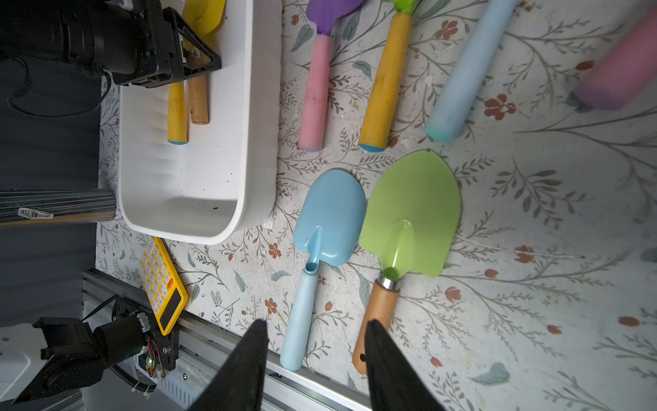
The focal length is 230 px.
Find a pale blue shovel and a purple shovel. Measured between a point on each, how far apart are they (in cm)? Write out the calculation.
Pale blue shovel: at (327, 230), depth ≈ 22.8 cm
Purple shovel: at (316, 106), depth ≈ 22.8 cm
Offset in the image plane ≈ 11.5 cm
Depth offset = 22.8 - 22.8 = 0.0 cm
Total distance = √(offset in the image plane² + depth offset²) = √(11.5² + 0.0²) = 11.5 cm
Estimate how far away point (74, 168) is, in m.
0.532
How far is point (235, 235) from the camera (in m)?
0.314
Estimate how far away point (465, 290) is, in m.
0.188
